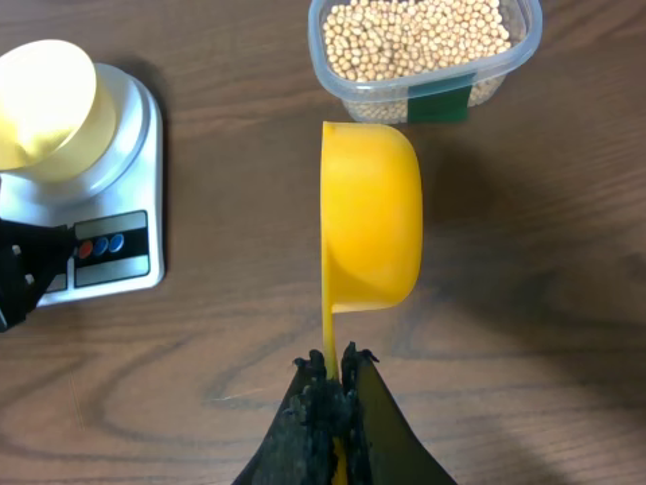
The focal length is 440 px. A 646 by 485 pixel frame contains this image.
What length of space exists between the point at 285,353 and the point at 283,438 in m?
0.26

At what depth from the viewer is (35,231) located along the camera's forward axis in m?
0.31

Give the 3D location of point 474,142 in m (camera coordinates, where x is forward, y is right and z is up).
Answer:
(0.348, 0.121, 0.080)

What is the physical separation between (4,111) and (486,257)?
15.97 inches

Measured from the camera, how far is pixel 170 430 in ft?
1.03

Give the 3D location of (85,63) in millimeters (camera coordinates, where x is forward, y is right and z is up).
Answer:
(337, -185, 139)

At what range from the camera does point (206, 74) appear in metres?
0.42

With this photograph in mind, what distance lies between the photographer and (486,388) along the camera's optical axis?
11.31 inches

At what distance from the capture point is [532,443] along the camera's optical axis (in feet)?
0.89

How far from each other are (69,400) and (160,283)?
111 millimetres

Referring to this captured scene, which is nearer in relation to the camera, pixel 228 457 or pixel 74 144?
pixel 228 457

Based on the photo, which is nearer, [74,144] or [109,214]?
[74,144]

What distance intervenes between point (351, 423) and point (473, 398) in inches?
9.85

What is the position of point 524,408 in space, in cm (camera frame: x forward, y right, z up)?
(27.9, 12.9, -10.7)

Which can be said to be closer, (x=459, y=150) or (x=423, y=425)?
(x=423, y=425)

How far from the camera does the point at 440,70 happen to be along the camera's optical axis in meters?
0.29

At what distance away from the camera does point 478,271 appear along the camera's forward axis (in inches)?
12.34

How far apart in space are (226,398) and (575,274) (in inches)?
10.26

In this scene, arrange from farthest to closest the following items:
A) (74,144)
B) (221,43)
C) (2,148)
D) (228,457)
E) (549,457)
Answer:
(221,43), (2,148), (74,144), (228,457), (549,457)

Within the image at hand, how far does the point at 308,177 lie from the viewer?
363 millimetres

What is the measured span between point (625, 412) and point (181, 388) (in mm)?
297

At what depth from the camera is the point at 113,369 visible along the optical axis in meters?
0.34

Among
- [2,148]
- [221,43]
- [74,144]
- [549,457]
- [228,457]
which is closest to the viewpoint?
[549,457]
